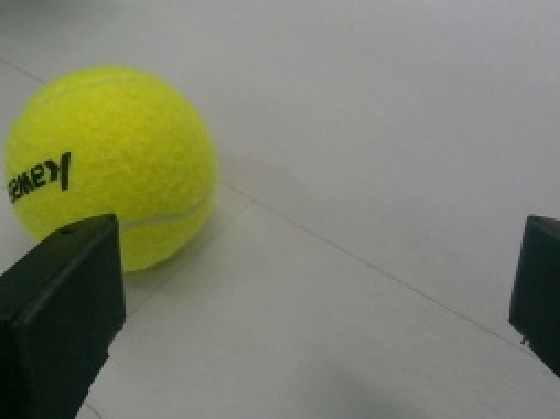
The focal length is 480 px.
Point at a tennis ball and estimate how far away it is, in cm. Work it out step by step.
Pixel: (109, 155)
Opposite edges: (11, 127), (212, 198)
Apparent size = sqrt((212 - 11)^2 + (198 - 127)^2) = 213 px
Physical size ≈ 6.3 cm
Depth = focal length * physical size / apparent size = 480 * 6.3 / 213 = 14.2 cm
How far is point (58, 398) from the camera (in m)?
0.069
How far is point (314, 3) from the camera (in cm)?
30.1
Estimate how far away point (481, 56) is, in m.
0.252
